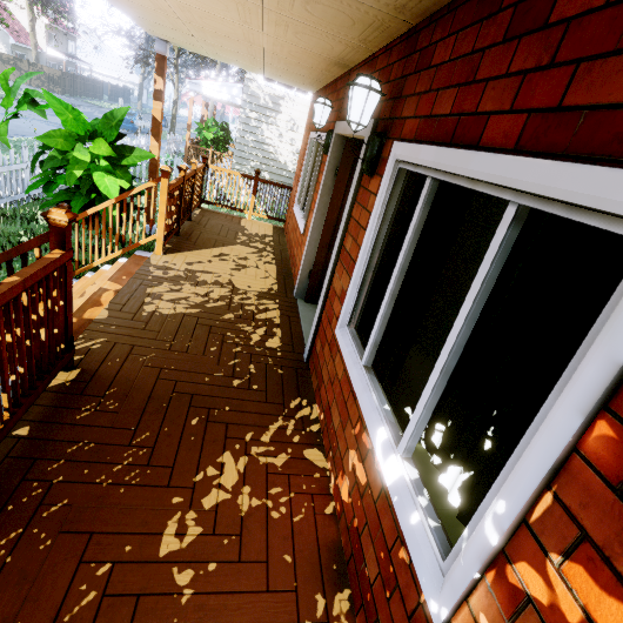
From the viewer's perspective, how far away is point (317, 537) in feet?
6.89

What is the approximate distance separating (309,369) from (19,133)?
1903cm

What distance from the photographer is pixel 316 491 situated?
2.39 m

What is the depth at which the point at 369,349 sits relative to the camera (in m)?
2.27

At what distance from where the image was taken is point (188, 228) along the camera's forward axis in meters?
6.92

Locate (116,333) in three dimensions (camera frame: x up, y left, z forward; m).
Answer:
(-0.20, 1.72, 3.47)

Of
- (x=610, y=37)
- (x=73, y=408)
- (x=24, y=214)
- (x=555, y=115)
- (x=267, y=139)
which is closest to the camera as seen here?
(x=610, y=37)

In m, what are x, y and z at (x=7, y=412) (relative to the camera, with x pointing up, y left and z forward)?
(-0.56, 1.66, 2.17)

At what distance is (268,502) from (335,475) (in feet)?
1.49

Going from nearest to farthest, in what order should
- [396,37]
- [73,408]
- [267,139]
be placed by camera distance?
1. [73,408]
2. [396,37]
3. [267,139]

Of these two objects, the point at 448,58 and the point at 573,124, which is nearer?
the point at 573,124

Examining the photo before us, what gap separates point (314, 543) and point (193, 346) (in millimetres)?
2107

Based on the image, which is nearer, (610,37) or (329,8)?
(610,37)

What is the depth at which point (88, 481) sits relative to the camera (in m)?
2.13

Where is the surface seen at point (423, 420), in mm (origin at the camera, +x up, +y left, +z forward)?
(-469, -485, 1569)

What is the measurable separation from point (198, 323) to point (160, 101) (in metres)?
5.61

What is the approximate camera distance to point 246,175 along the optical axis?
27.5ft

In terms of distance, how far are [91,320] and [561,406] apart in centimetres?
382

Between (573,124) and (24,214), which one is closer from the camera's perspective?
(573,124)

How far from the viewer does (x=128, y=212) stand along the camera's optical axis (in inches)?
233

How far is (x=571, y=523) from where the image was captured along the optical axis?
2.65ft

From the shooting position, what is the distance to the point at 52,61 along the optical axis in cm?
4847

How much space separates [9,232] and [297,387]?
657 centimetres
